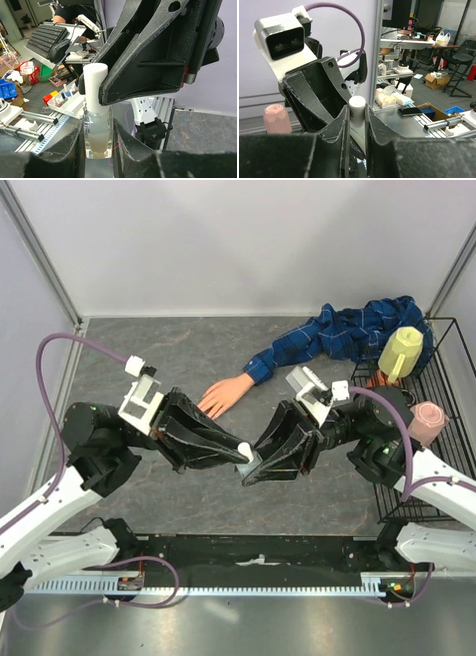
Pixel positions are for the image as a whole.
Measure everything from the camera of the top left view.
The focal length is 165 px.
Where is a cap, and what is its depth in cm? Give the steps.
Pixel: (94, 87)
Edge pixels: (95, 63), (97, 113)
Size in pixels = sqrt((97 - 95)**2 + (113 - 63)**2) = 50 px
True size ~ 3.3 cm
Depth = focal length * true size / size in pixels = 165 * 3.3 / 50 = 10.9 cm
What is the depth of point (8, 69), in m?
3.078
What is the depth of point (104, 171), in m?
0.565
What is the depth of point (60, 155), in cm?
7.7
